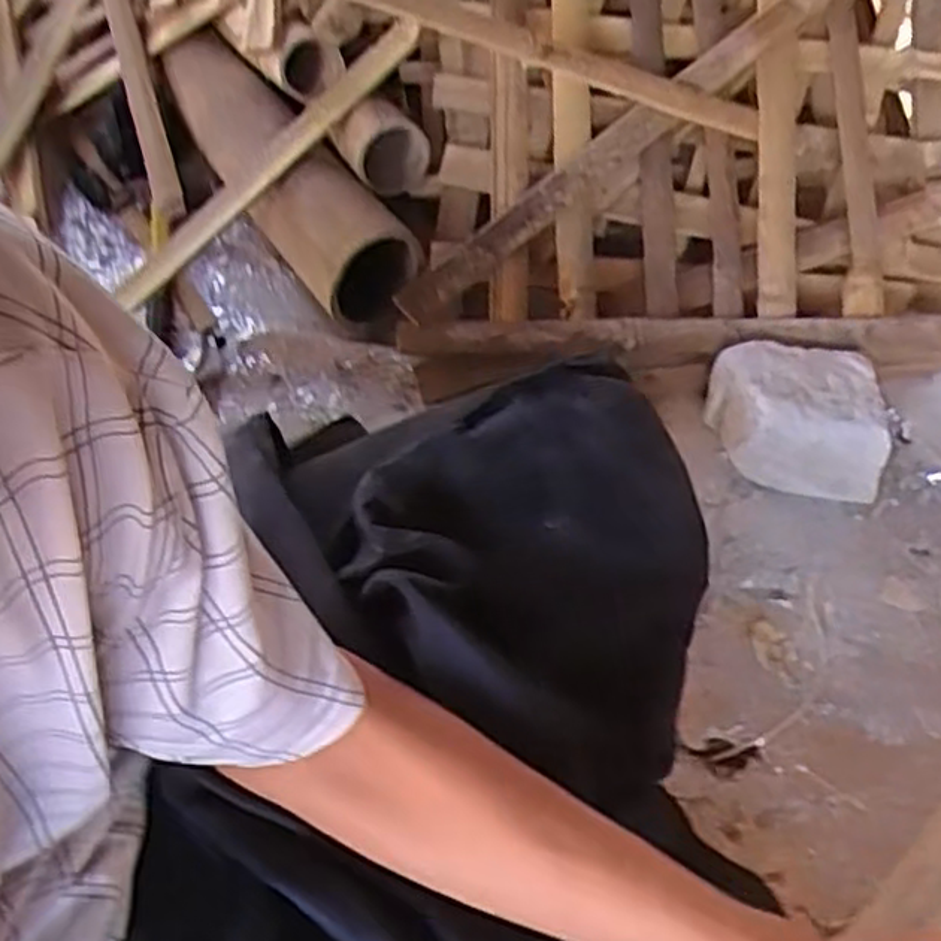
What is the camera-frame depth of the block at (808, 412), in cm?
83.7
